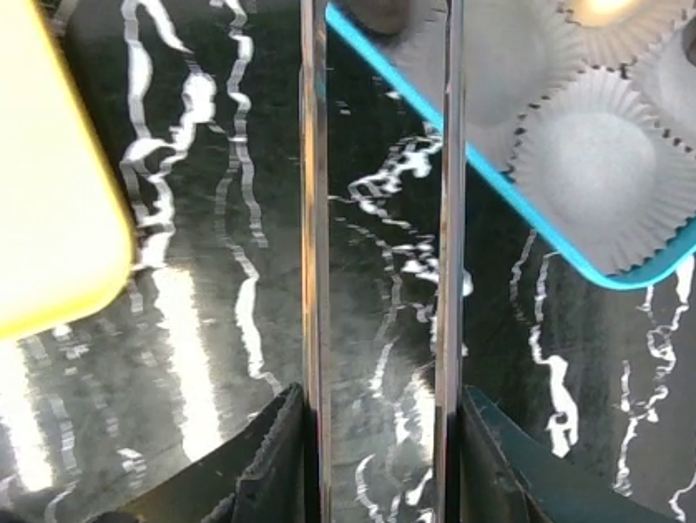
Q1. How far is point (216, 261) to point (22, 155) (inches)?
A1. 3.9 in

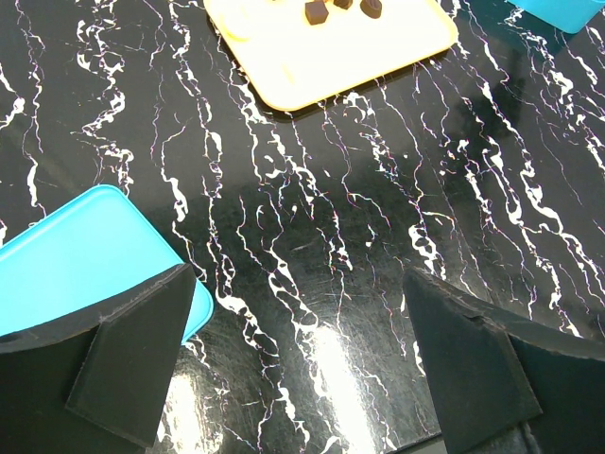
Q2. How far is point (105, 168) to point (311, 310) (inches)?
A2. 10.6 in

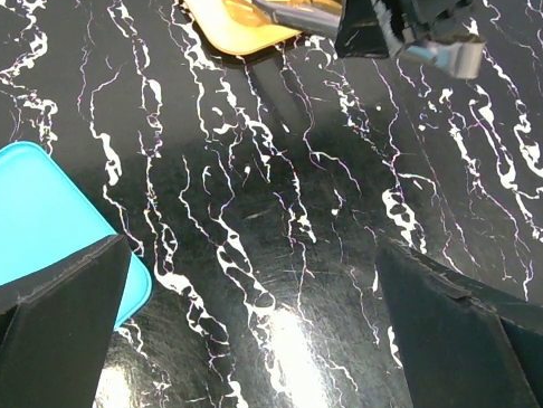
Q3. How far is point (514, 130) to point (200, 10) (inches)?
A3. 14.1 in

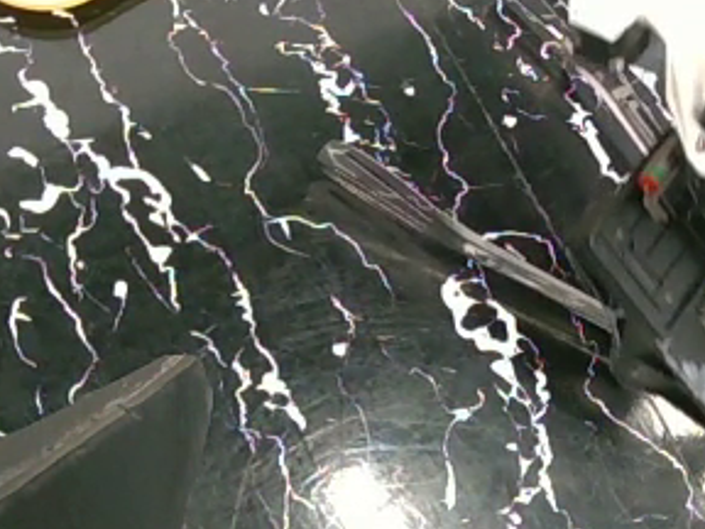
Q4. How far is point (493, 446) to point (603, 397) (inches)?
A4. 2.2 in

